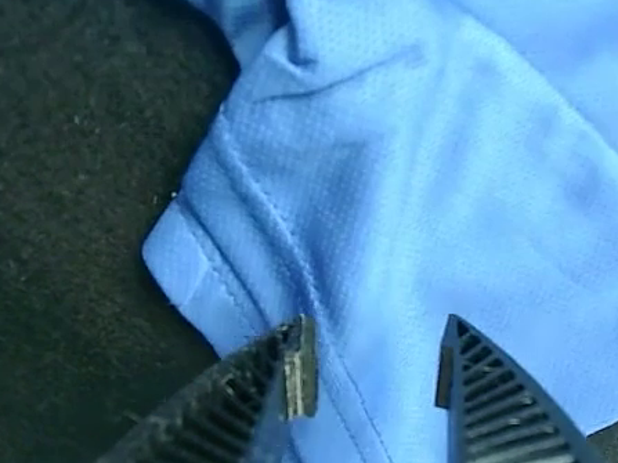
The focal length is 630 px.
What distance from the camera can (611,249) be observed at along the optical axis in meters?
0.14

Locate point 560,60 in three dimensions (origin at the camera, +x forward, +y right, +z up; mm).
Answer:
(128, 52, 35)

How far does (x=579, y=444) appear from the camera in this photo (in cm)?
8.9

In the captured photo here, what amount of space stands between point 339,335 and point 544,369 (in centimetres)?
5.2

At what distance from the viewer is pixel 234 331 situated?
0.444ft

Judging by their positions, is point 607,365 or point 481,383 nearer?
point 481,383

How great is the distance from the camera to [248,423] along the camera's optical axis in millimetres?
100

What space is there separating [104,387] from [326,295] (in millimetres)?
65

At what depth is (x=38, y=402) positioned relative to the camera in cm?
15.5

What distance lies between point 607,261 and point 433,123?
53 mm

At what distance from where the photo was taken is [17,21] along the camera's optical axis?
132 millimetres

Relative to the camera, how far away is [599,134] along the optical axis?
13.2 centimetres

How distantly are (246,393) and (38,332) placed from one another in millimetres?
68

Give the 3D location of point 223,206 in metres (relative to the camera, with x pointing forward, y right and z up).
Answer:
(0.130, -0.018, 0.005)

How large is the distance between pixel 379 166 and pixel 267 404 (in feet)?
0.16

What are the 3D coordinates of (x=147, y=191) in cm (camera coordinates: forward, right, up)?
(14.3, -3.6, 0.9)

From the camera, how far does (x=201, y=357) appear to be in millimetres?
155

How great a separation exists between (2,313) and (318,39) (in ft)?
0.32

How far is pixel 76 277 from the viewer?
0.15 metres

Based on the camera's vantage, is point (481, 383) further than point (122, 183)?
No
